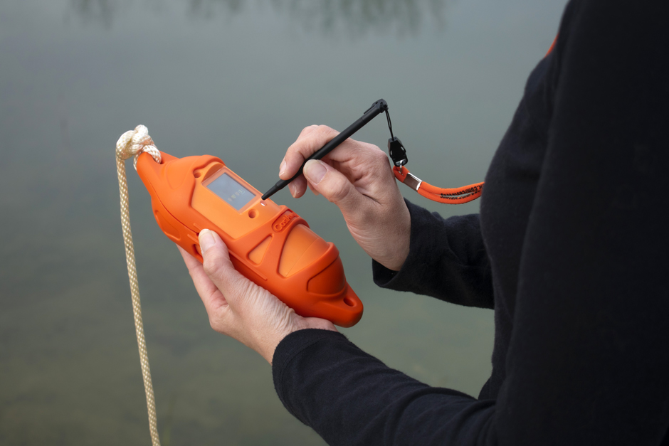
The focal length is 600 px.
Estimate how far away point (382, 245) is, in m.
0.445
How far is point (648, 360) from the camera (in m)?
0.234
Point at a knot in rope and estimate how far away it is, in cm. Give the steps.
Pixel: (137, 145)
Edge pixels: (116, 144), (157, 149)
Apparent size = √((157 - 116)² + (149 - 144)²) = 41 px
Real size ≈ 3.2 cm
Depth = focal length · real size / apparent size = 600 · 3.2 / 41 = 46.8 cm
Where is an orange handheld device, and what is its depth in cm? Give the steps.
Pixel: (250, 235)
Edge pixels: (139, 158), (361, 311)
Apparent size = √((361 - 139)² + (311 - 158)²) = 270 px
Real size ≈ 19.8 cm
Depth = focal length · real size / apparent size = 600 · 19.8 / 270 = 44.0 cm
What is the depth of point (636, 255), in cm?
23.0
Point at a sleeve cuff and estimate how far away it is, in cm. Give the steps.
Pixel: (414, 252)
Edge pixels: (389, 289), (430, 213)
Apparent size = √((430 - 389)² + (289 - 213)²) = 86 px
Real size ≈ 6.4 cm
Depth = focal length · real size / apparent size = 600 · 6.4 / 86 = 44.7 cm
